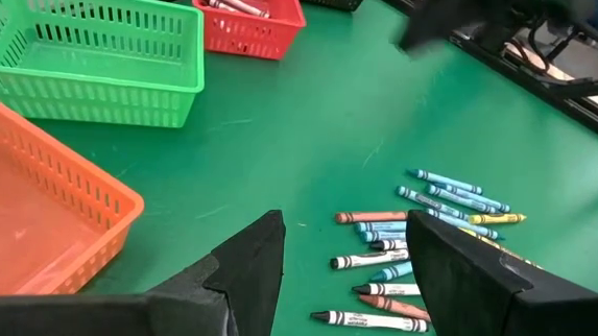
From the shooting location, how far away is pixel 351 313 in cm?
23.8

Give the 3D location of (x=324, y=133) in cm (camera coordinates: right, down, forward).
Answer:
(2.6, -3.6, 35.1)

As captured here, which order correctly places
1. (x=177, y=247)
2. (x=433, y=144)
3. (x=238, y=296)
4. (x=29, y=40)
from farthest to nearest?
(x=433, y=144)
(x=29, y=40)
(x=177, y=247)
(x=238, y=296)

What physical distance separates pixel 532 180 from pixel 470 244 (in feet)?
1.399

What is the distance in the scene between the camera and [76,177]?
0.195 metres

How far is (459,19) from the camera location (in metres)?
0.272

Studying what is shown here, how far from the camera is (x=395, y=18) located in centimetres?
57.7

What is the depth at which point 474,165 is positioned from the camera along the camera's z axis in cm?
39.6

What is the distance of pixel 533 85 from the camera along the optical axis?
0.560 meters

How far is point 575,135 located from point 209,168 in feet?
1.895

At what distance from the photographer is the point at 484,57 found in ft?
1.871

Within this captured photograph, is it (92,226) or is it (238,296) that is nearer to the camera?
(238,296)

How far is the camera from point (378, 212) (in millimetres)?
303

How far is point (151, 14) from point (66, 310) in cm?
32.6

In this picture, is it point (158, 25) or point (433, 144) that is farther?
point (433, 144)

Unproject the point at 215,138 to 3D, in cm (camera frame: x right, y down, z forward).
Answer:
(-7.4, -2.6, 30.5)

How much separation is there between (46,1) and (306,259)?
0.295 metres

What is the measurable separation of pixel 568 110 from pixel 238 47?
560 millimetres

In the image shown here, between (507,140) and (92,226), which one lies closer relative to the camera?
(92,226)

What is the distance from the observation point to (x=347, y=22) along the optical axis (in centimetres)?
51.5

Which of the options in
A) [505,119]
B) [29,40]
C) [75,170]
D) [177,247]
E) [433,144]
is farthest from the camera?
[505,119]

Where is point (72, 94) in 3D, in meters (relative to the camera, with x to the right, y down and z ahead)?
(-0.157, -0.051, 0.240)
